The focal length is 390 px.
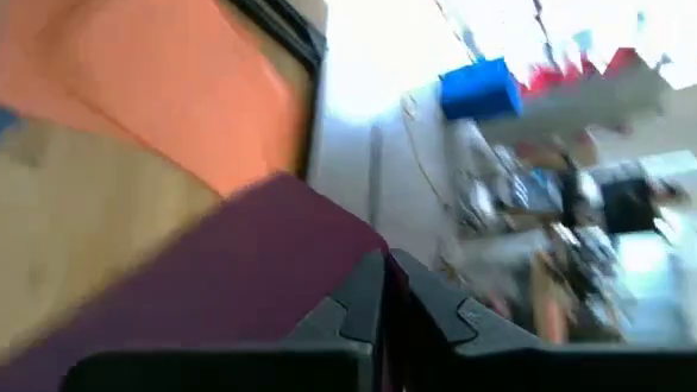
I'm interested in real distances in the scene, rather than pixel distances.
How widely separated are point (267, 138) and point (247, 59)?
0.120 m

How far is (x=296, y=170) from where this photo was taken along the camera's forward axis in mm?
636

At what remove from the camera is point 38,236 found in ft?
1.134

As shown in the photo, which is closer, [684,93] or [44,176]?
[44,176]

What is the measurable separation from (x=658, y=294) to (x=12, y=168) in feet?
13.094

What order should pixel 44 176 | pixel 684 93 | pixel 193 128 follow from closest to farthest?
pixel 44 176, pixel 193 128, pixel 684 93

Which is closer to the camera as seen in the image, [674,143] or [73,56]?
[73,56]

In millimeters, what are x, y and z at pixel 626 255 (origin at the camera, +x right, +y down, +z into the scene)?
(2384, 516, 3247)

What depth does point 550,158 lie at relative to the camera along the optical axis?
3.545 metres

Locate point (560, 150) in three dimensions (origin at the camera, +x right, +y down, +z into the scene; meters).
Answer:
(1.979, -0.426, 3.559)

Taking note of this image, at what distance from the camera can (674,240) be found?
3095 millimetres

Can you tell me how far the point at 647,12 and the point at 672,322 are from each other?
92.58 inches

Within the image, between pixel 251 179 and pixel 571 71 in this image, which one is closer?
pixel 251 179

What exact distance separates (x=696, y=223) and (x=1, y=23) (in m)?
4.221

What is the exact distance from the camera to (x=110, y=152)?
40.4cm

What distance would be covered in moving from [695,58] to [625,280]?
1.787 meters

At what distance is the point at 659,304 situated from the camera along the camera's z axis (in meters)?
3.026

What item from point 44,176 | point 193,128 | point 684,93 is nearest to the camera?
point 44,176

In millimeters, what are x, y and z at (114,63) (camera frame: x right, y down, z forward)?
(-255, -145, 422)

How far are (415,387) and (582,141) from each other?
13.422 ft

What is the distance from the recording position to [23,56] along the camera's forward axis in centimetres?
35.6

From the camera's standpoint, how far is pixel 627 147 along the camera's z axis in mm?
3368

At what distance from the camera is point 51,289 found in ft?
1.140
